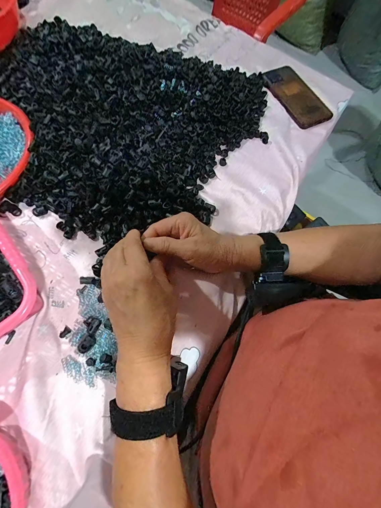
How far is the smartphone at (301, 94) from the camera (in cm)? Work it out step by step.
Edges: (270, 70), (319, 124)
Physical span parallel to the image plane ≈ 15.3 cm
Apparent span = √((319 − 270)² + (124 − 70)²) = 73 px
Focal length ≈ 230 px
Depth = focal length × physical span ÷ apparent span = 230 × 15.3 ÷ 73 = 48.2 cm
